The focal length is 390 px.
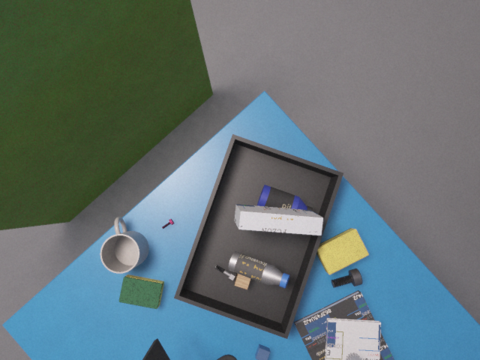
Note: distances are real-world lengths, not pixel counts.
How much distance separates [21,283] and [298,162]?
4.791 feet

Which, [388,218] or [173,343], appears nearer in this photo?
[173,343]

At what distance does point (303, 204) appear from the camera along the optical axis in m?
0.89

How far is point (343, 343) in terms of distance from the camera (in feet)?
2.90

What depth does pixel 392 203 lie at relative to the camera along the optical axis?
5.690ft

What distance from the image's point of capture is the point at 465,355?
35.94 inches

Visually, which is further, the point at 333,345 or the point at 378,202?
the point at 378,202

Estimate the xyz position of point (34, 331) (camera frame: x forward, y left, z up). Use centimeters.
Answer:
(91.4, 48.0, -35.4)

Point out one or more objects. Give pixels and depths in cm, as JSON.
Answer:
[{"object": "sponge", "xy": [341, 250], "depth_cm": 88.9}, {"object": "bottle", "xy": [257, 270], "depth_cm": 85.0}]

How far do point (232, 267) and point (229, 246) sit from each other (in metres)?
0.07

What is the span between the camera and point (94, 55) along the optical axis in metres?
0.83

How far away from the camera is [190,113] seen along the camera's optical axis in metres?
1.73

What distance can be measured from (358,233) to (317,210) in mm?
105

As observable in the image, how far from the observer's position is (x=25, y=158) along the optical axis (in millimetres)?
973

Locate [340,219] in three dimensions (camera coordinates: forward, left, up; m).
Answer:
(0.930, -0.240, -0.094)

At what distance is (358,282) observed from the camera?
886mm

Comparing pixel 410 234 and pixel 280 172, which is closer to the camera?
pixel 280 172

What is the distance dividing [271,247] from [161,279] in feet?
0.88
